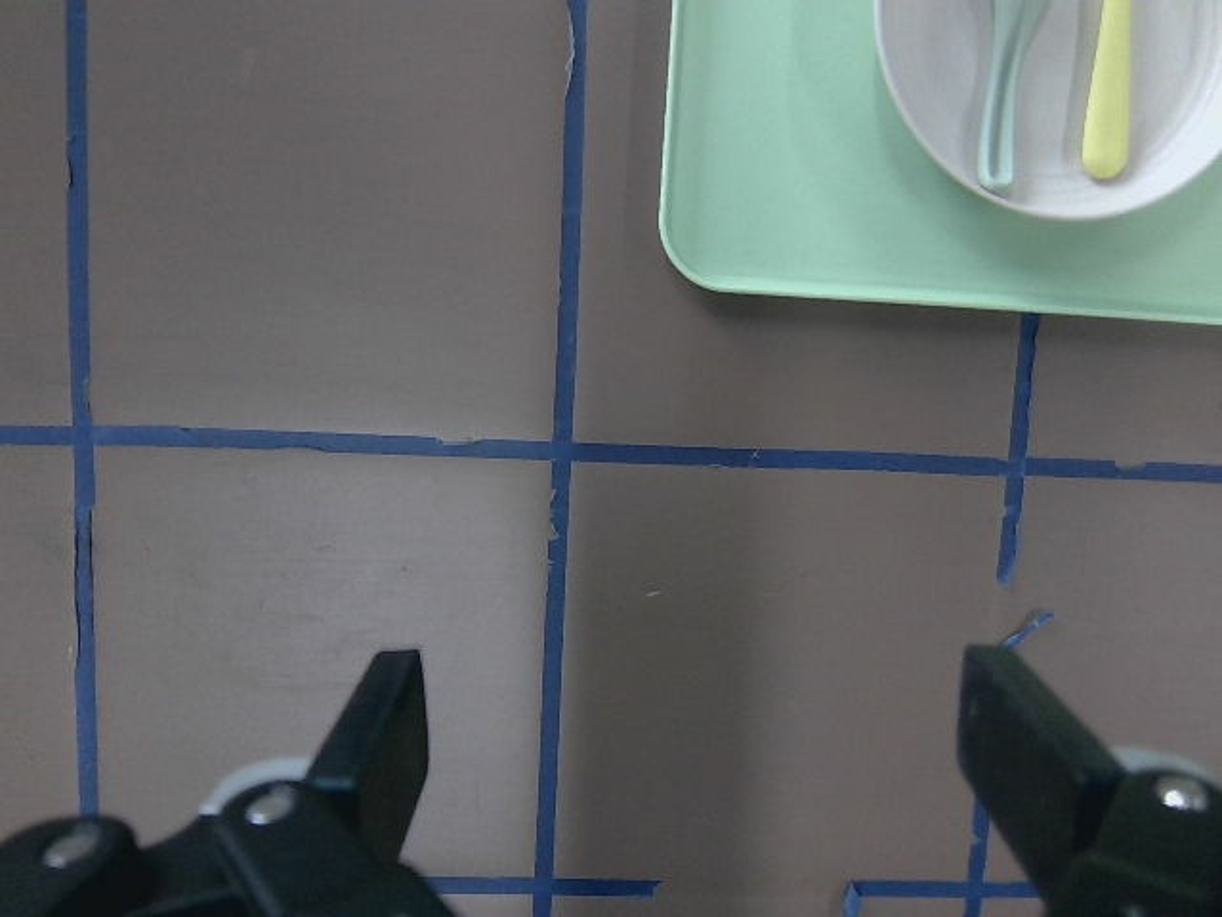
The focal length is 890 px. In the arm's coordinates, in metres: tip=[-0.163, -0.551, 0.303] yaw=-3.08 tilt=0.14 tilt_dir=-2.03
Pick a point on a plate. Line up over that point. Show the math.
Plate: at (936, 42)
Where the gripper would land: (620, 481)
Gap right in the image ≈ 0.161 m
Gap up in the image ≈ 0.219 m
Image right, in the arm's axes = (cos(yaw), sin(yaw)) = (cos(-3.08), sin(-3.08)) = (-0.998, -0.062)
Image up, in the arm's axes = (-sin(yaw), cos(yaw)) = (0.062, -0.998)
Move = gap right × image right + gap up × image up = 0.161 × (-0.998, -0.062) + 0.219 × (0.062, -0.998) = (-0.147, -0.229) m
Goal = tip + move = (-0.163, -0.551) + (-0.147, -0.229) = (-0.310, -0.780) m
Length of the move = √((-0.147)² + (-0.229)²) = 0.272 m
Already lined up (within 0.02 m)? 0.272 ≥ 0.02, so no
